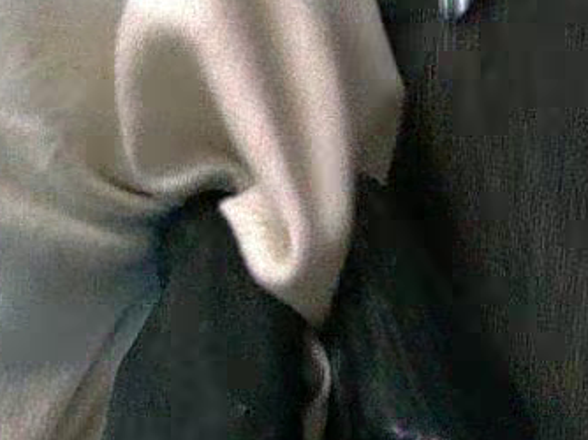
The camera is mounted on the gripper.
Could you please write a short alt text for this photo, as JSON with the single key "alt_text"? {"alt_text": "Close-up of pale beige cloth hanging in soft folds beside a dark surface"}
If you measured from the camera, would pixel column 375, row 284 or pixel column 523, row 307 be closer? Of pixel column 375, row 284 and pixel column 523, row 307, the camera is closer to pixel column 375, row 284.
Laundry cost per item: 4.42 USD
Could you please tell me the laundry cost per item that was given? 4.42 USD per item
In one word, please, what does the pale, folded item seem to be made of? Fabric
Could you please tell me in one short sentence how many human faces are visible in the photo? There are no human faces visible.
